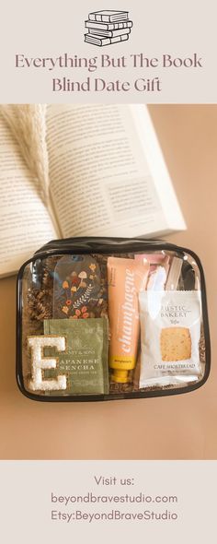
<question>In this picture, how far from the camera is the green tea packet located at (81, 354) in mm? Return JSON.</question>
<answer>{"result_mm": 670}</answer>
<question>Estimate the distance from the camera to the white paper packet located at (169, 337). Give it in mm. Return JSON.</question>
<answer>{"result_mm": 673}</answer>
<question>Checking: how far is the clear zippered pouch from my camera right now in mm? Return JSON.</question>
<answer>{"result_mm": 679}</answer>
